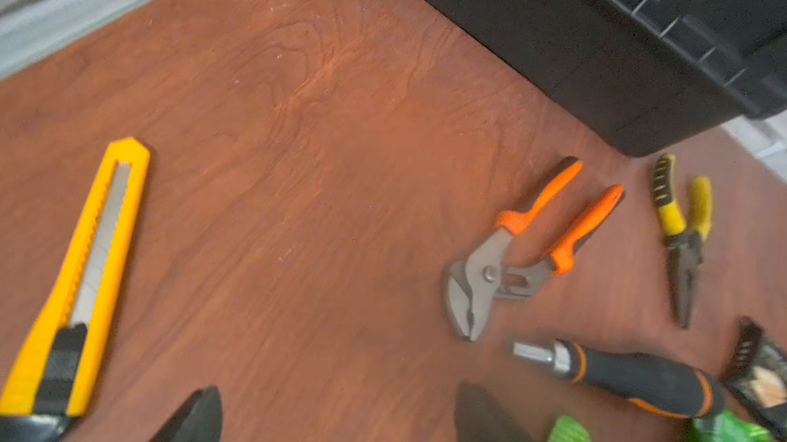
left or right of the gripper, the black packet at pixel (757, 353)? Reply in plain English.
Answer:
Compared with the jaws, the black packet at pixel (757, 353) is off to the right.
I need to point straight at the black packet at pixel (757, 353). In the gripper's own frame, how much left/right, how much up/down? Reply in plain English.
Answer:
To center the black packet at pixel (757, 353) on the tool axis, the gripper moves 34.3 cm right and 15.5 cm down.
